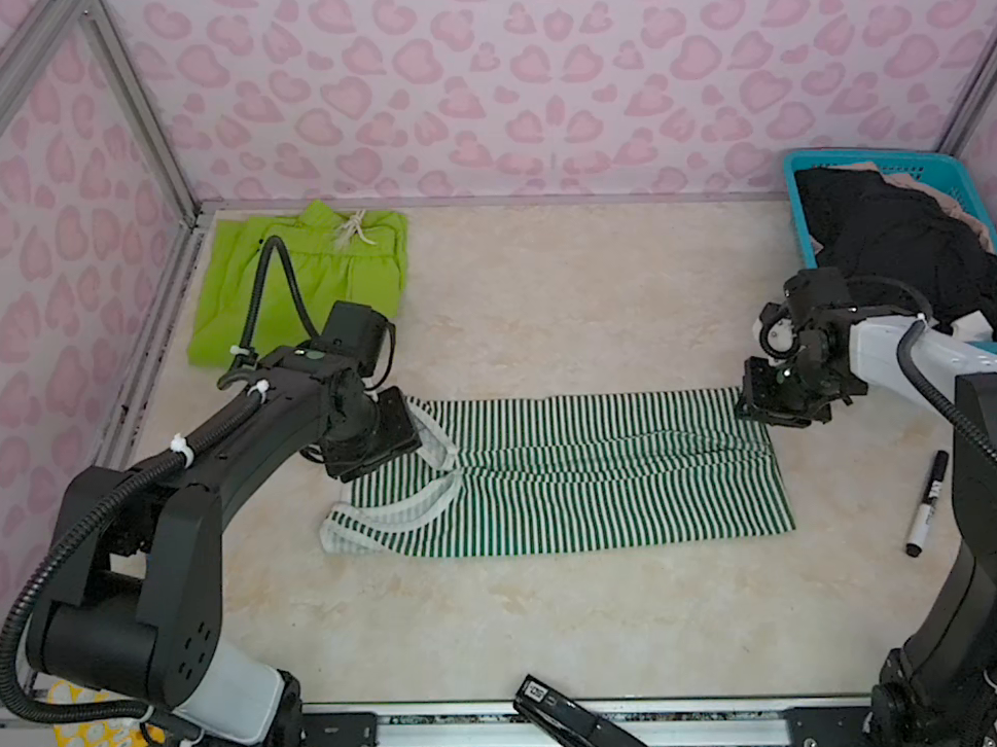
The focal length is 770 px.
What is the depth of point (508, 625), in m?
0.830
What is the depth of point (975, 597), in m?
0.565
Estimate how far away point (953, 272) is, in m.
0.996
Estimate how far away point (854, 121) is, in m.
1.158
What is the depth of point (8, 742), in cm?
76.5
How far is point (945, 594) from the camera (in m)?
0.606
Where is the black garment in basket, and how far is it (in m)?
(968, 282), 0.993 m
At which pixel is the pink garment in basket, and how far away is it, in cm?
(902, 178), 114.6 cm
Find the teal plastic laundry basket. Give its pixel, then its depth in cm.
(948, 177), 113.2 cm
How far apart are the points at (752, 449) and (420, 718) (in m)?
0.475
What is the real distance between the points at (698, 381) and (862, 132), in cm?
48.7
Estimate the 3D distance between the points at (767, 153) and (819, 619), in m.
0.677
